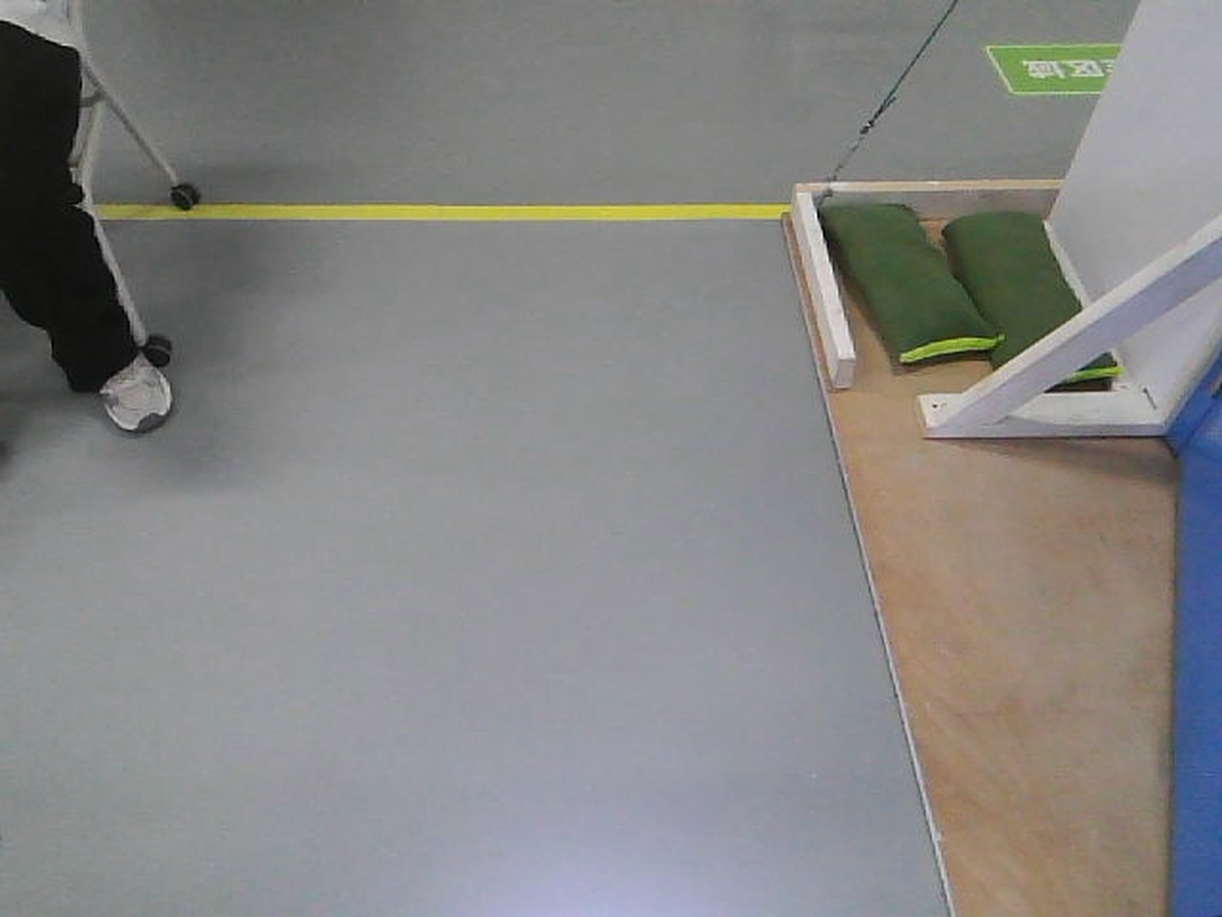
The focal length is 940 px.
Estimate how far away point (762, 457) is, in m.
1.672
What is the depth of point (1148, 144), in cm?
162.4
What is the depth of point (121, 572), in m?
1.545
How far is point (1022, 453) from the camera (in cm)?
166.0
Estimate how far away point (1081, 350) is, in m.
1.508
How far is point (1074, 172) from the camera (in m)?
1.888
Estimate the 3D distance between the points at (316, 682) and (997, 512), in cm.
112.6
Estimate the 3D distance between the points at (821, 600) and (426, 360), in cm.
87.7
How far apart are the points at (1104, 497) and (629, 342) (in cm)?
88.9
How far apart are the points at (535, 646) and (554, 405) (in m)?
0.504
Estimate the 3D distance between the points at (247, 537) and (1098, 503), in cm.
142.4
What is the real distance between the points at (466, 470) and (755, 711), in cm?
64.5
